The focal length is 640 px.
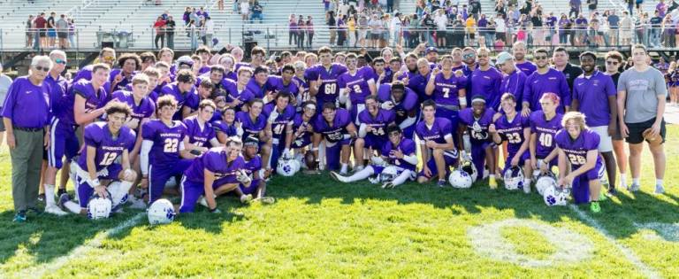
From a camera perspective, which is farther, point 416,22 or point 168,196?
point 416,22

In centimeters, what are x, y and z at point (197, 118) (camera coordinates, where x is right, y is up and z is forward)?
(-175, 26, 796)

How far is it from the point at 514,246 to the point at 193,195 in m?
3.54

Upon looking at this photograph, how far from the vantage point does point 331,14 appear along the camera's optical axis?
22.2 m

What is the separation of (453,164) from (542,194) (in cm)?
149

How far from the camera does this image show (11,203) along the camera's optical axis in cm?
759

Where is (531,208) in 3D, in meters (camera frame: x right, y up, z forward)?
(2.22, -0.79, 7.43)

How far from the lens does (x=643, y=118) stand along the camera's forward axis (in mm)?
8078

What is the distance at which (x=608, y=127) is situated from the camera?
810 cm

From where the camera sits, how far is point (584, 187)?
7535 mm

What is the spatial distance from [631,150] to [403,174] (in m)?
2.94

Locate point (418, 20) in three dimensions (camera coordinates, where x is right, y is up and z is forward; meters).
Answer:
(2.45, 3.67, 19.97)

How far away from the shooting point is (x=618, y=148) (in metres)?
8.52

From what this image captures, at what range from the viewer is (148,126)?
24.2 feet

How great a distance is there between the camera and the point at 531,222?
22.4 feet

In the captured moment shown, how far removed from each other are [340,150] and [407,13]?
54.9 feet

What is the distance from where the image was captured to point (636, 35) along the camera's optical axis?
63.8ft

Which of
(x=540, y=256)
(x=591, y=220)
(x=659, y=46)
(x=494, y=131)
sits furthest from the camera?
(x=659, y=46)

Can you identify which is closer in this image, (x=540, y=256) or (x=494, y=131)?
(x=540, y=256)

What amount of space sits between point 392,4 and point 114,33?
10.8m

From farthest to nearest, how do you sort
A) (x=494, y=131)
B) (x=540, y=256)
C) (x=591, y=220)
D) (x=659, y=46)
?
(x=659, y=46), (x=494, y=131), (x=591, y=220), (x=540, y=256)

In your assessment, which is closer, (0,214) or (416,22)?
(0,214)

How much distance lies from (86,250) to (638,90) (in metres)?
6.60
